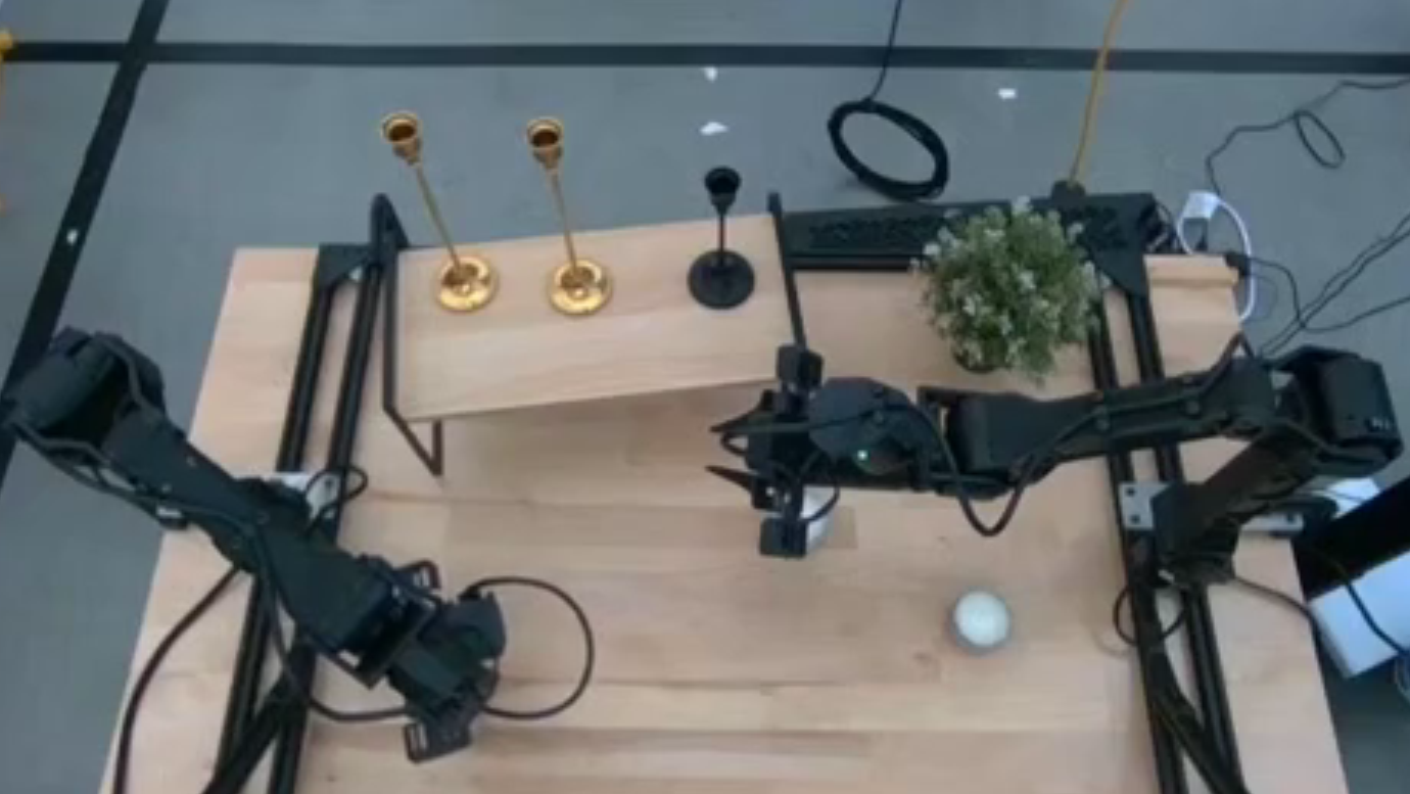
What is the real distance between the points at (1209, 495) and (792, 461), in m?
0.390
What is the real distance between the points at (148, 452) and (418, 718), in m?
0.336
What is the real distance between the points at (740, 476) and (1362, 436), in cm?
45.6
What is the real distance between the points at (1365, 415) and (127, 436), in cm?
84.4
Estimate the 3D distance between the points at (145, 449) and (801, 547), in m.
0.499
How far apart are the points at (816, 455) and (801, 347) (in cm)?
9.9
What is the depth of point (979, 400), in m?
0.754
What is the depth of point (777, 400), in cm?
83.1
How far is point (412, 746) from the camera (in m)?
0.846
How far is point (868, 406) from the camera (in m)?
0.709
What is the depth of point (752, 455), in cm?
77.0
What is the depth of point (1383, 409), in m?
0.668
